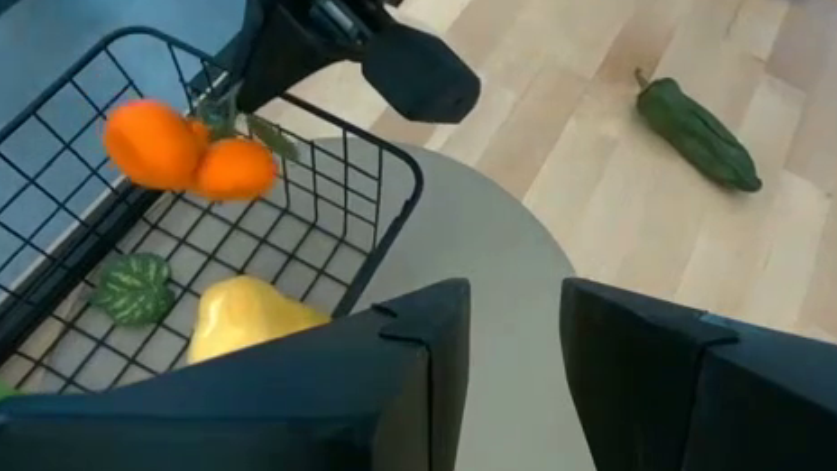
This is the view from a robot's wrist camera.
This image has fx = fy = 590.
Q: Would turning the camera to the right make the fruit at [237, 165] drift toward the edge of the frame?
A: yes
Q: To centre the fruit at [237, 165] in view, should the wrist camera pan right or left?
A: left
